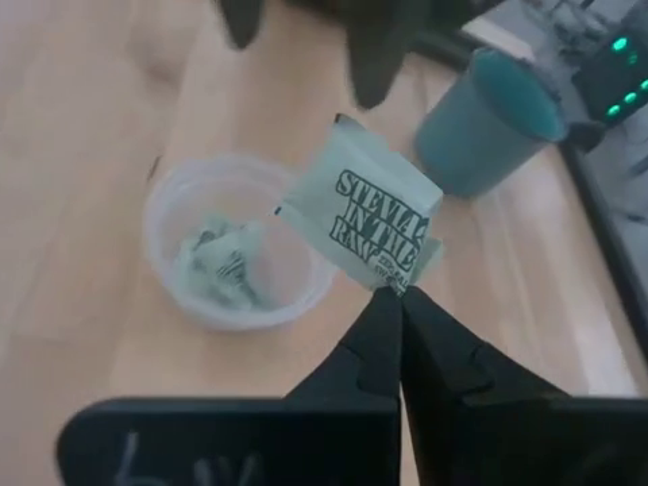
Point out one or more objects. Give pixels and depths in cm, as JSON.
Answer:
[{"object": "Stevia packet", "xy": [359, 219], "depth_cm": 11.3}, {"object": "wide translucent cup", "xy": [239, 257], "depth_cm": 27.0}]

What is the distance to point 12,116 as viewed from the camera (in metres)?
0.27

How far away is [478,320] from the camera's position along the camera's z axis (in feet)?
1.17

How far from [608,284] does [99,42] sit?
53.4cm

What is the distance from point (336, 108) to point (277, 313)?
250mm

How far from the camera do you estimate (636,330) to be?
1.435 feet

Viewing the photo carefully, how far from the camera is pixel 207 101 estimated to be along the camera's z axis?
13.52 inches

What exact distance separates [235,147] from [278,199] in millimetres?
77

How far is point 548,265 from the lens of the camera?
0.44 m

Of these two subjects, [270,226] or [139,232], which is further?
[270,226]

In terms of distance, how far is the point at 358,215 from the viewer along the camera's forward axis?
0.11 metres

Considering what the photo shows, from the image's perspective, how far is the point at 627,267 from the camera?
46.7 cm

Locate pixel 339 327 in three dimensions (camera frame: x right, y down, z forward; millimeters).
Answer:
(11, 57, 296)

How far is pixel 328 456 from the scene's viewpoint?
3.5 centimetres

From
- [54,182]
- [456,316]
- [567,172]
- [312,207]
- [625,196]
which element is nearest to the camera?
[312,207]

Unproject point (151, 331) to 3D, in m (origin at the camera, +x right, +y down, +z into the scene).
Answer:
(-0.094, 0.048, 0.243)

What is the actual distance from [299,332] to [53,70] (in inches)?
9.36

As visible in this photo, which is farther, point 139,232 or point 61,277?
point 139,232
